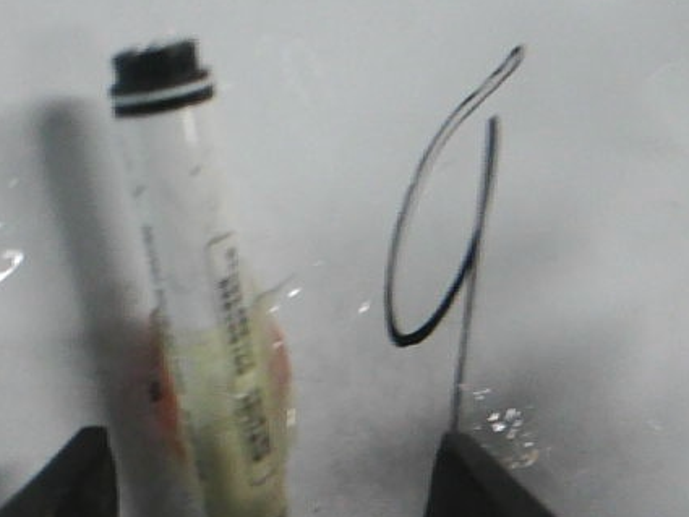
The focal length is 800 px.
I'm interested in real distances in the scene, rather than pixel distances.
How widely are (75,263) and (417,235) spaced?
9.1 centimetres

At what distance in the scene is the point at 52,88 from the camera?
0.126 m

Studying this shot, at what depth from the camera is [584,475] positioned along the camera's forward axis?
11.12 inches

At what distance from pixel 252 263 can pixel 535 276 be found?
0.109 m

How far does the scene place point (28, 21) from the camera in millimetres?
121

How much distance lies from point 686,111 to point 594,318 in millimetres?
84

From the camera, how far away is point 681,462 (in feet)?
1.128

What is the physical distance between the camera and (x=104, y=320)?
13.8 centimetres

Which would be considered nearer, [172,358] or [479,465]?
[479,465]

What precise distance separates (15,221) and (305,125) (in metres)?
0.065

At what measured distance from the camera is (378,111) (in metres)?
0.181

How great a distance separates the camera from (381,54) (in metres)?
0.179

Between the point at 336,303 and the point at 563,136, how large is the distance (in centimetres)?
9.8

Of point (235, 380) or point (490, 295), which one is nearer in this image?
point (235, 380)

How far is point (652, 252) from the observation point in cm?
29.2

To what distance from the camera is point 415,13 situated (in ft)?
0.605

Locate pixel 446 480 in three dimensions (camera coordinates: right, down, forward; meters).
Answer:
(0.013, 0.029, 0.106)

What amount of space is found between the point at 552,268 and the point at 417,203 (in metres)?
0.068

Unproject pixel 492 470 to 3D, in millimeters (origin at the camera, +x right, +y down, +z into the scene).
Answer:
(19, 27, 104)

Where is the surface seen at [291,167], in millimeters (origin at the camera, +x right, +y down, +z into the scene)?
(-11, -19, 165)

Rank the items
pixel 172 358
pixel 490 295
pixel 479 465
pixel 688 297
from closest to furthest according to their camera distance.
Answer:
1. pixel 479 465
2. pixel 172 358
3. pixel 490 295
4. pixel 688 297

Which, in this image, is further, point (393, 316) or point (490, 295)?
point (490, 295)

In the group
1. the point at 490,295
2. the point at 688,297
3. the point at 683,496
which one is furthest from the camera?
the point at 683,496
